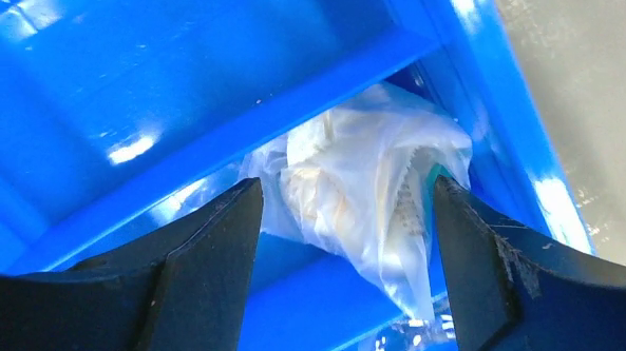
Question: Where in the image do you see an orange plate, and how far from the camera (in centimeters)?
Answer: The camera can't see the orange plate from here.

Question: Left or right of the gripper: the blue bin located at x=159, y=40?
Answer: Left, judging by the image.

